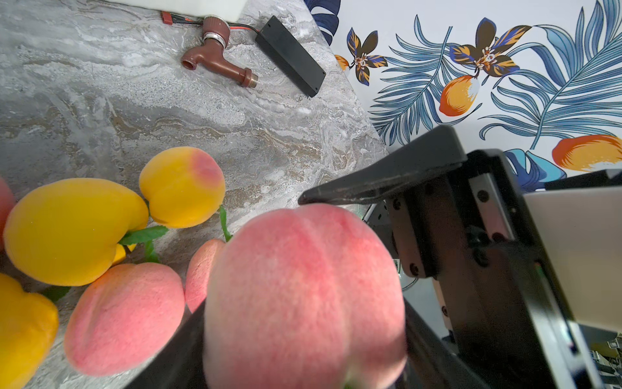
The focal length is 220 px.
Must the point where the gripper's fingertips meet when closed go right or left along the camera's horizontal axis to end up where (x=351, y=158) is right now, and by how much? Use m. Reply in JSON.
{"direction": "right", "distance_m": 0.099}

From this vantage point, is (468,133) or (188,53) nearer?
(188,53)

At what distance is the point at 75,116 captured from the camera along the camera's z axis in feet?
0.722

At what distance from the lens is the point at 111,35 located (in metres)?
0.254

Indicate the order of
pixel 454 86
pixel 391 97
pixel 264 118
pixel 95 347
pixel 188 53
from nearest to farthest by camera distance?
pixel 95 347
pixel 188 53
pixel 264 118
pixel 454 86
pixel 391 97

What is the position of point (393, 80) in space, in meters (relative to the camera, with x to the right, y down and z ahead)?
(0.226, -0.249, 0.559)

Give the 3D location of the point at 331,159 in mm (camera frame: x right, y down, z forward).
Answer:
(52, -46, 443)

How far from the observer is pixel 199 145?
0.289m

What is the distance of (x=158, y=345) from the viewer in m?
0.169

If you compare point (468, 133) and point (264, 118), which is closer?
point (264, 118)

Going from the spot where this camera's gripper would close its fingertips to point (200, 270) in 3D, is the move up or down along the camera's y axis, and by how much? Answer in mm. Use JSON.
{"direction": "down", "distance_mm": 25}

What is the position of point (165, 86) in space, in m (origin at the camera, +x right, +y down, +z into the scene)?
(-0.181, -0.117, 0.279)

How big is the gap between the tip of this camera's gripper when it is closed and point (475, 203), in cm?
9.7

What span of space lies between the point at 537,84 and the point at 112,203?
0.675m

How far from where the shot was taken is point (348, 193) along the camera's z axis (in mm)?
110

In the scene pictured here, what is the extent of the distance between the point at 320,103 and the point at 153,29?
29.2cm

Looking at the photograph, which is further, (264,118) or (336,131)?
(336,131)

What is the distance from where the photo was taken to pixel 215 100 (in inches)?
12.50

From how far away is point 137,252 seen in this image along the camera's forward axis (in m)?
0.226

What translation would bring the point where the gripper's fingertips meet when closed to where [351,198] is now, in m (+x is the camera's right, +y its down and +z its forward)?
(0.024, -0.043, 0.022)

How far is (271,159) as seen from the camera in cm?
35.4

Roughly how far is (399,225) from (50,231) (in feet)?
0.777

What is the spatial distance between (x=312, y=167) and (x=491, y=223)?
1.036ft

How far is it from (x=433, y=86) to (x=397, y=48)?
0.120m

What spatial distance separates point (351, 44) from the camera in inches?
22.57

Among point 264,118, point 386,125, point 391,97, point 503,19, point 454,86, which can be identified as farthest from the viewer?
point 386,125

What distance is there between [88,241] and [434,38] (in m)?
0.636
